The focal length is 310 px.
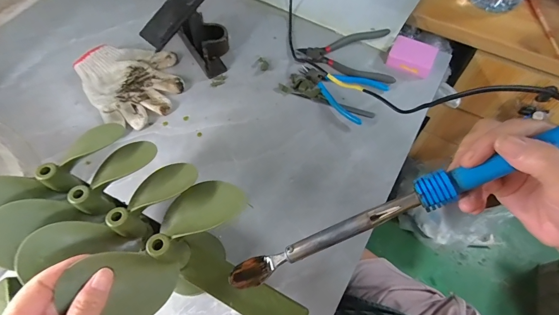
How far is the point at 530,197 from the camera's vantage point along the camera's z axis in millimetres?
235

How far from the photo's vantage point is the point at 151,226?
0.331 m

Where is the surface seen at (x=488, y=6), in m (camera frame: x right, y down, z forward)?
(0.431, -0.310, 0.607)

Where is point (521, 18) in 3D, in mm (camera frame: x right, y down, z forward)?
(480, -275, 580)

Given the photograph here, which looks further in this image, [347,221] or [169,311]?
[169,311]

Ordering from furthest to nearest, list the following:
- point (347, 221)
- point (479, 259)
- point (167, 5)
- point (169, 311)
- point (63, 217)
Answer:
point (479, 259) > point (167, 5) > point (169, 311) > point (63, 217) > point (347, 221)

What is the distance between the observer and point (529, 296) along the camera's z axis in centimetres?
98.4

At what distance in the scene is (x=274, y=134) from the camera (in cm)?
48.5

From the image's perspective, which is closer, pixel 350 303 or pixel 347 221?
pixel 347 221

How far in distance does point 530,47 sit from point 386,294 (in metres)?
0.521

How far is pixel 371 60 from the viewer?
55.6 centimetres

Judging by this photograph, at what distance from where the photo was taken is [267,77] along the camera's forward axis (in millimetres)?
546

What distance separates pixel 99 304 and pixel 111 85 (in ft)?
1.363

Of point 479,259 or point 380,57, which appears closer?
point 380,57

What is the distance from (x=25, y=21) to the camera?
667mm

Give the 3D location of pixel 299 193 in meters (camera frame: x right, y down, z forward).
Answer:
(0.030, 0.051, 0.432)

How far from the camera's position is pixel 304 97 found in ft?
1.693

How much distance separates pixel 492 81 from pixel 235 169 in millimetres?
558

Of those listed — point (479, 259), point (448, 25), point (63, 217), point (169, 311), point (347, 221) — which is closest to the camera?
point (347, 221)

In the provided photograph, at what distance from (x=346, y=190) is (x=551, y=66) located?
1.518ft

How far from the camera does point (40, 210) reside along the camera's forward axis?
11.17 inches

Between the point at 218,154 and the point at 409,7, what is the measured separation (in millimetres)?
498

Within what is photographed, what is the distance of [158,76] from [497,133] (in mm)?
513
